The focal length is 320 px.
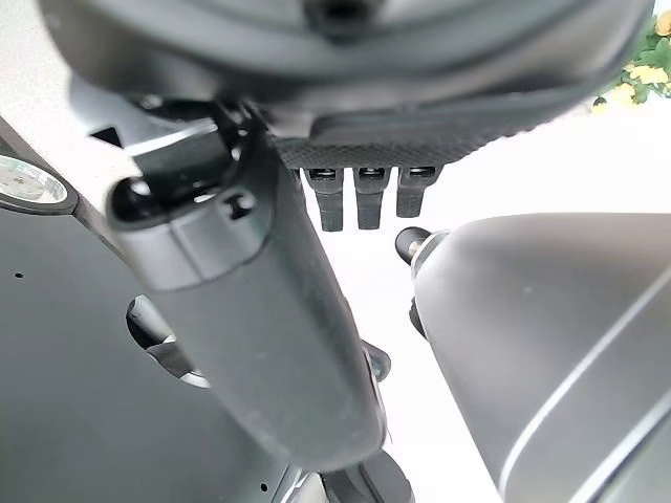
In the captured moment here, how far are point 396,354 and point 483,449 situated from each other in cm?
51.6

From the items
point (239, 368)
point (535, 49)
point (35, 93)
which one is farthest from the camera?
point (35, 93)

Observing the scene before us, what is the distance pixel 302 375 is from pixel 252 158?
0.058 meters

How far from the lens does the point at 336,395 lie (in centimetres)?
9.3

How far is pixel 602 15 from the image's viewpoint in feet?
0.179

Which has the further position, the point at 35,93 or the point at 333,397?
the point at 35,93

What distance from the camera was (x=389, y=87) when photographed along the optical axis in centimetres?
6.7

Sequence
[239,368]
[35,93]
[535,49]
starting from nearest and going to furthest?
[535,49], [239,368], [35,93]

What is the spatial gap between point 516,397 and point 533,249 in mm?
39

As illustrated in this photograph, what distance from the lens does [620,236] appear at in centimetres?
7.1

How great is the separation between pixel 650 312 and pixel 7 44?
39.22 inches

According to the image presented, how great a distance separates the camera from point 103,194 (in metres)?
0.604

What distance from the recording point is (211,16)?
47 millimetres

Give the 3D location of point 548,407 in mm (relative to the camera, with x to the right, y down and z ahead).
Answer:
(46, 32, 67)

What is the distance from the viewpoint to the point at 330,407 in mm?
94

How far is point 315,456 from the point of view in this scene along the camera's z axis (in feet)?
0.337

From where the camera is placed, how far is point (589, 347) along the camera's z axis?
65 millimetres

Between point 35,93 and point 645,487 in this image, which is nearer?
point 645,487

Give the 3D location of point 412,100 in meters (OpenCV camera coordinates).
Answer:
(0.016, -0.031, 0.061)

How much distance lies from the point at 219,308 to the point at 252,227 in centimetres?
2.0

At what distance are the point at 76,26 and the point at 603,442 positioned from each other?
0.456ft

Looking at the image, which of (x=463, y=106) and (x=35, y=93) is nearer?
(x=463, y=106)

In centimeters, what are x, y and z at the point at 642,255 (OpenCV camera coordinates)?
(6.4, -0.1, 6.4)
